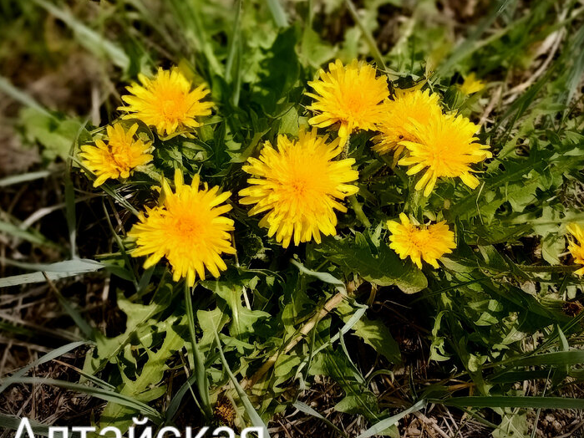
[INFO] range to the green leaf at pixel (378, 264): 25.8 cm.
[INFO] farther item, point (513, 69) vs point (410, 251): Point (513, 69).
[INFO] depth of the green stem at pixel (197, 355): 24.8 cm.
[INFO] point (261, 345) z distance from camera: 26.7 cm.
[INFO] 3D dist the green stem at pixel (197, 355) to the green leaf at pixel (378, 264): 6.8 cm.
